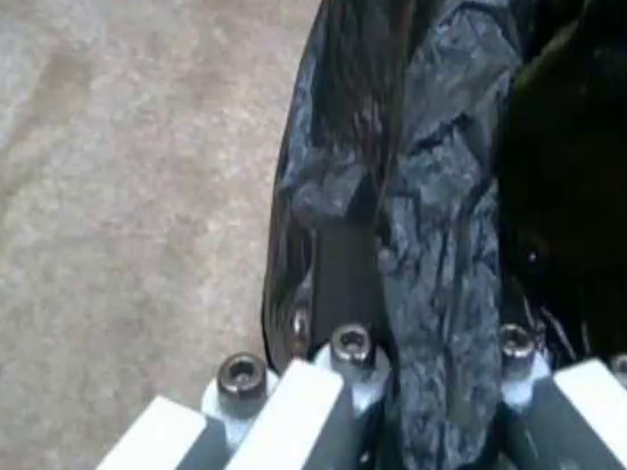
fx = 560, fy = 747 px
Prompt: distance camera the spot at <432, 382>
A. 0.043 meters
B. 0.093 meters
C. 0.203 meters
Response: B

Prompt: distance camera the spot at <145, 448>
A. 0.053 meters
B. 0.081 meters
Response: B

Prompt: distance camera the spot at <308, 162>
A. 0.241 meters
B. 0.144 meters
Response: B

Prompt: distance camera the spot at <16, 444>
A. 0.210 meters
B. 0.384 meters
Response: B

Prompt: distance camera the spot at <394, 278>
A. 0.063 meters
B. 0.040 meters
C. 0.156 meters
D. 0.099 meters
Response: D

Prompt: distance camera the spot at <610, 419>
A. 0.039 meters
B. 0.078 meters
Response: B

